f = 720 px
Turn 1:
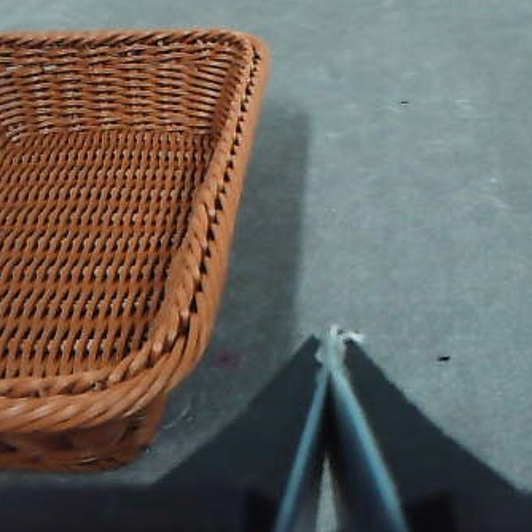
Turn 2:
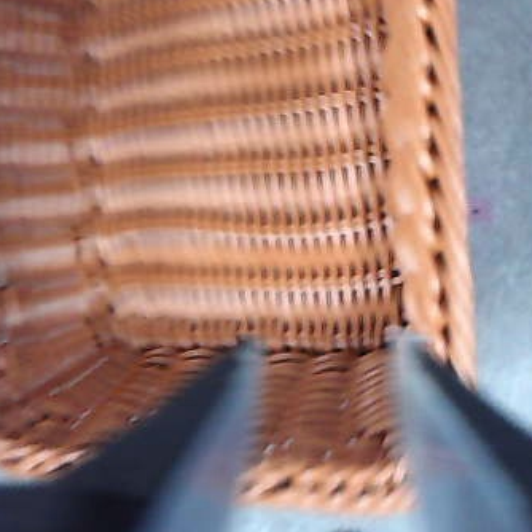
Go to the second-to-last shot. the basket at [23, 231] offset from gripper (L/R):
left 5.9 inches
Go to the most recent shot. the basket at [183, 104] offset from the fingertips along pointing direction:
6.4 inches
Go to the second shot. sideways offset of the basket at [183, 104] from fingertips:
left 2.4 inches
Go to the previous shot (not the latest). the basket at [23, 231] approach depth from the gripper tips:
8.1 inches
